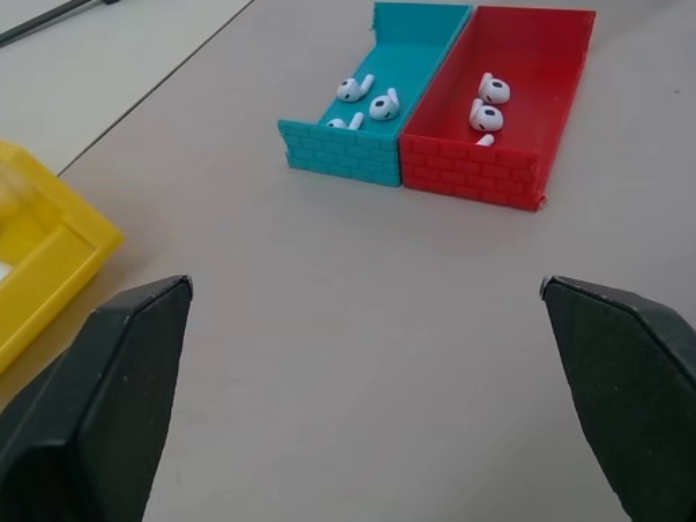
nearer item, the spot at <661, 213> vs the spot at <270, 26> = the spot at <661, 213>
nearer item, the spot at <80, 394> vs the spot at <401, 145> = the spot at <80, 394>
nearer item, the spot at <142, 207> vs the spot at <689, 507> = the spot at <689, 507>
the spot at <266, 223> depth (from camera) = 282 mm
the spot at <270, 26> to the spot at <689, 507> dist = 442 mm
